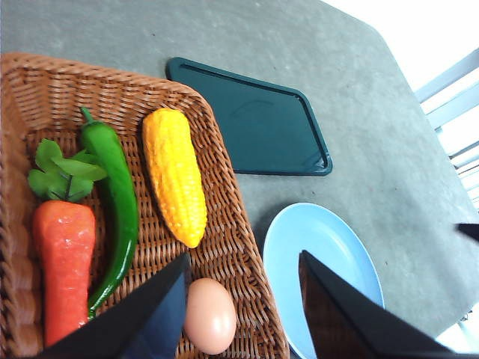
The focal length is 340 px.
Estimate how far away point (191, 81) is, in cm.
45.7
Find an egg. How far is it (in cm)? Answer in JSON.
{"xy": [210, 316], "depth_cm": 27.2}
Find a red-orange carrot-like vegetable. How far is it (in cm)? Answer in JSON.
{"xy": [64, 262], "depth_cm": 23.2}
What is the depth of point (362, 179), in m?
0.620
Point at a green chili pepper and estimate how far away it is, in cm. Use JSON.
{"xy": [116, 203], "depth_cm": 27.9}
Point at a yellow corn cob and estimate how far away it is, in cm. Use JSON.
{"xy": [176, 176], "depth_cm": 30.7}
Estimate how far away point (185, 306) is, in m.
0.114
